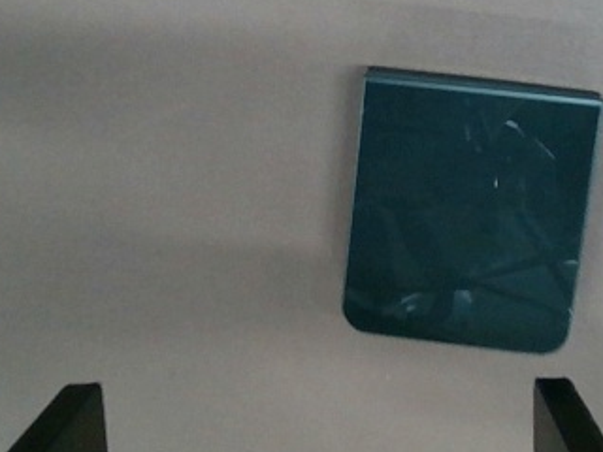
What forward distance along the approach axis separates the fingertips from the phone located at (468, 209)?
2.3 in.
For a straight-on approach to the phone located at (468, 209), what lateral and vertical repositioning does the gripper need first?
Right by 1.6 in and up by 1.1 in.
